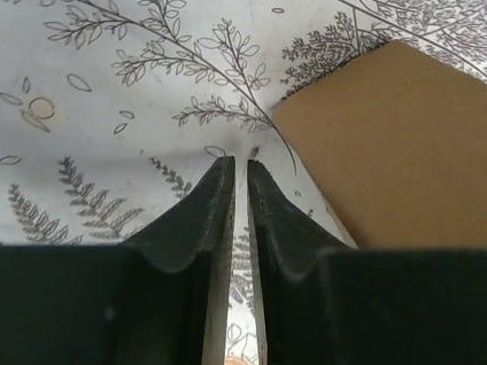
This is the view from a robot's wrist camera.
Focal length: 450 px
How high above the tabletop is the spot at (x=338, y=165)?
4.4 cm.
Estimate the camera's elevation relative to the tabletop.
13.8 cm.
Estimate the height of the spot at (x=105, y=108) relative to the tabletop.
0.0 cm.
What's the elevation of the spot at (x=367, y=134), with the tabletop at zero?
3.9 cm.
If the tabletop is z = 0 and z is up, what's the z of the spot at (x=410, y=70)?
2.4 cm.
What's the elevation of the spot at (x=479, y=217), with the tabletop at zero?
7.9 cm.
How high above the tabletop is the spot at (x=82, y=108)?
0.0 cm.
